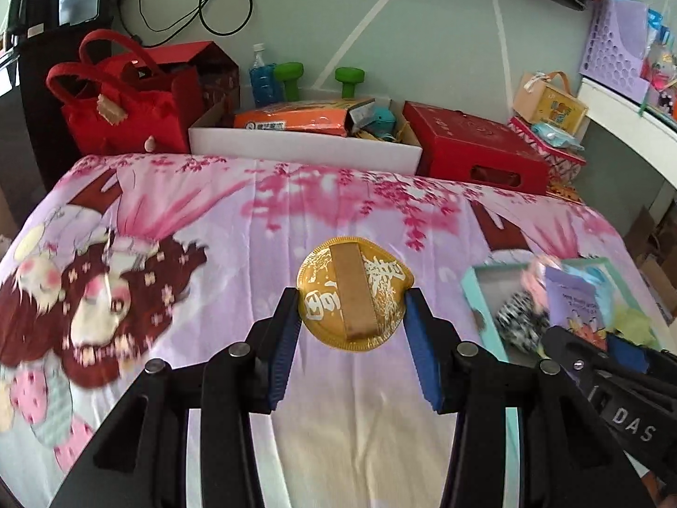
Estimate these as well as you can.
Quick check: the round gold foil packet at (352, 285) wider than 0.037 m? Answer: Yes.
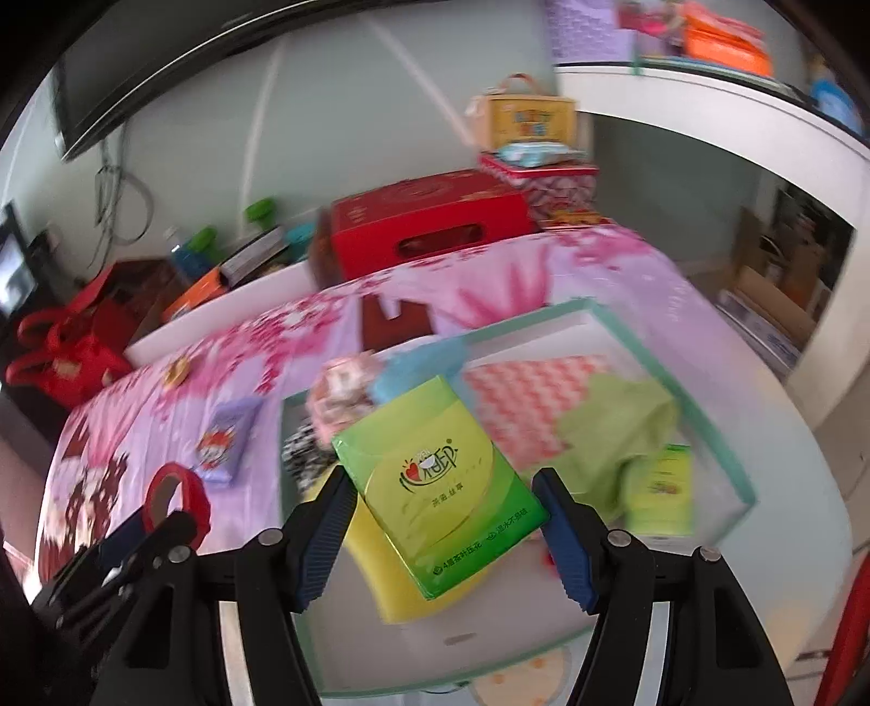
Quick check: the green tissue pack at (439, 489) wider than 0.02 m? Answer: Yes.
